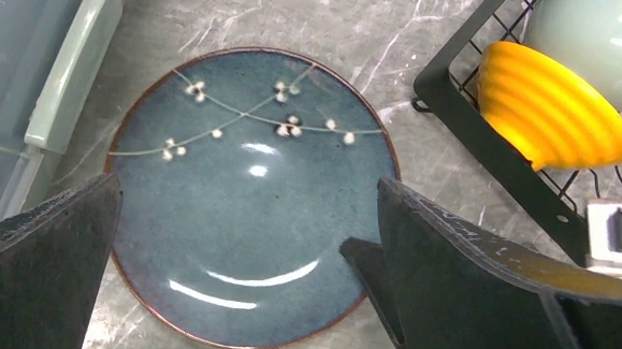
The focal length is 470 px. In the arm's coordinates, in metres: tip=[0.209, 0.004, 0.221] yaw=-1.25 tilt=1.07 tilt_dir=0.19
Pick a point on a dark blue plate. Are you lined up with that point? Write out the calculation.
Dark blue plate: pixel (251, 157)
Where the gripper would land if it went straight down: (195, 199)
Gap right in the picture ~ 0.041 m
Gap up in the picture ~ 0.033 m
Picture right, in the arm's axes = (cos(yaw), sin(yaw)) = (cos(-1.25), sin(-1.25)) = (0.315, -0.949)
Picture up, in the arm's axes = (-sin(yaw), cos(yaw)) = (0.949, 0.315)
Move = gap right * picture right + gap up * picture up = 0.041 * (0.315, -0.949) + 0.033 * (0.949, 0.315) = (0.044, -0.029) m
Goal = tip + move = (0.209, 0.004) + (0.044, -0.029) = (0.253, -0.025) m
Length of the move = sqrt(0.044**2 + (-0.029)**2) = 0.053 m
Lined up (within 0.02 m)? 0.053 >= 0.02, so no
